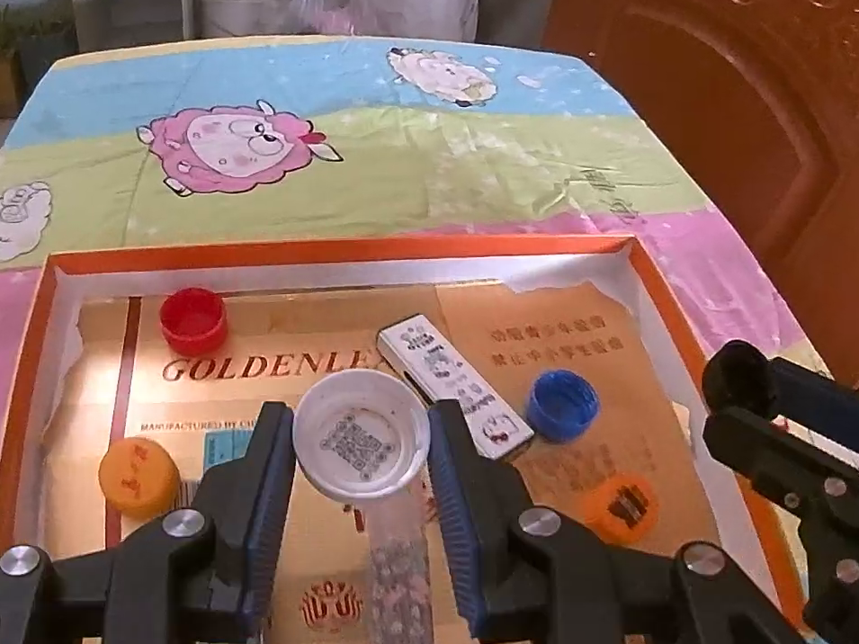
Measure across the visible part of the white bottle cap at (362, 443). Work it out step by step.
Actual size ≈ 3.0 cm
Endpoints: (348, 370), (374, 499)
Apparent size = sqrt((374 - 348)^2 + (499 - 370)^2) = 132 px
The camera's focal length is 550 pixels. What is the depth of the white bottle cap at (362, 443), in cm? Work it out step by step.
Distance from the camera = focal length * actual size / apparent size = 550 * 3.0 / 132 = 12.5 cm
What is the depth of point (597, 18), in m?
0.81
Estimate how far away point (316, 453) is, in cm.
11.9
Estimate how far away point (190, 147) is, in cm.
34.7
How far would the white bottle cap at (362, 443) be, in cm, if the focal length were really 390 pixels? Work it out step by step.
Distance from the camera = focal length * actual size / apparent size = 390 * 3.0 / 132 = 8.9 cm
